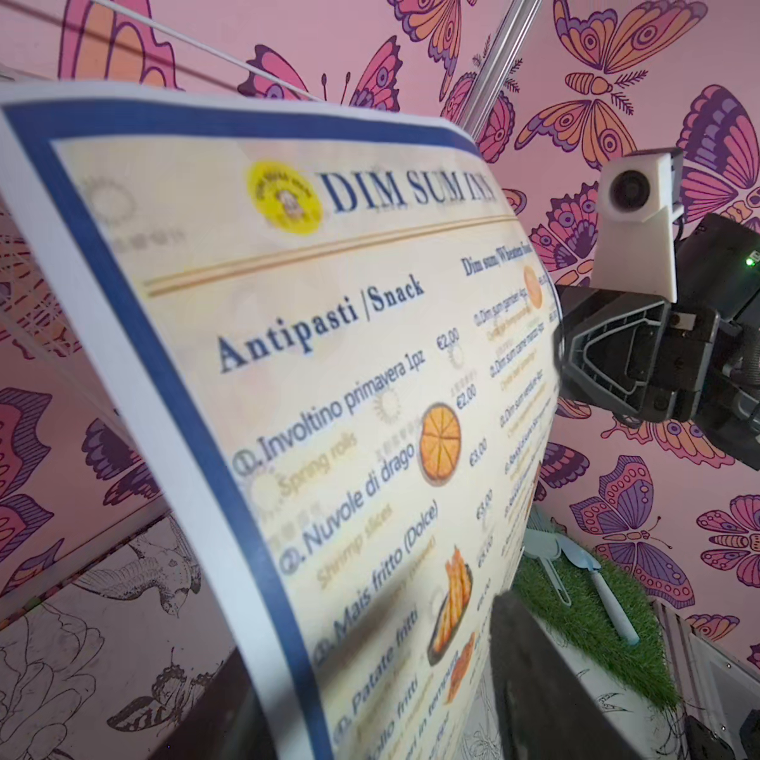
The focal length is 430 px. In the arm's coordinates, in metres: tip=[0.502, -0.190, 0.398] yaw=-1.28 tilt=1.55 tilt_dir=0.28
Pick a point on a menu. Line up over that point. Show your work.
Menu: pixel (299, 280)
Where the gripper would land: (399, 614)
Offset right in the picture ≈ -0.043 m
Offset up in the picture ≈ 0.015 m
Picture right, in the arm's axes = (cos(yaw), sin(yaw)) = (cos(-1.28), sin(-1.28)) = (0.287, -0.958)
Picture up, in the arm's axes = (-sin(yaw), cos(yaw)) = (0.958, 0.287)
Move = offset right × picture right + offset up × picture up = -0.043 × (0.287, -0.958) + 0.015 × (0.958, 0.287) = (0.002, 0.045) m
New position = tip + move = (0.502, -0.190) + (0.002, 0.045) = (0.504, -0.145) m
Length of the move = √(0.002² + 0.045²) = 0.045 m
Lined up to begin with (within 0.02 m)? 0.045 ≥ 0.02, so no
